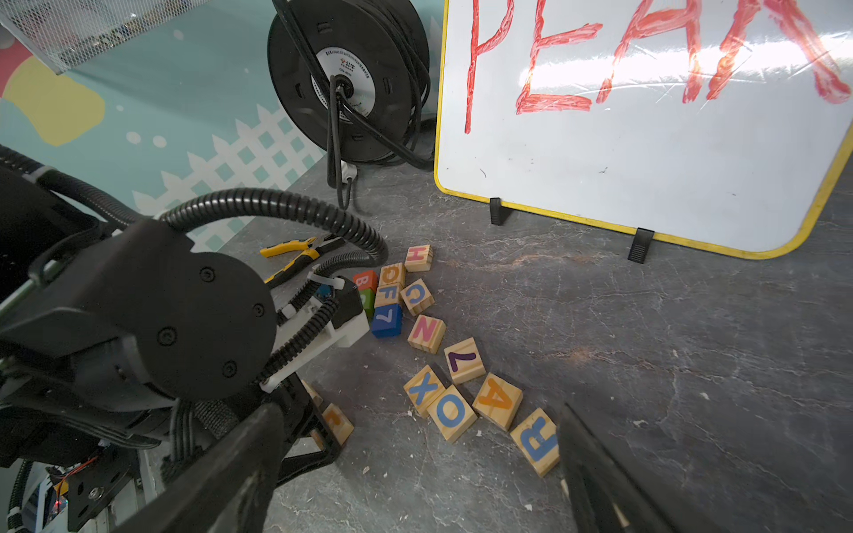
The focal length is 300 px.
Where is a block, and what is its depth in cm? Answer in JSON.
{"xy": [497, 400], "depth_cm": 24.2}
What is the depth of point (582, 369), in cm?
24.7
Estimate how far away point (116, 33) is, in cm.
42.5
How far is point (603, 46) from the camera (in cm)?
27.0
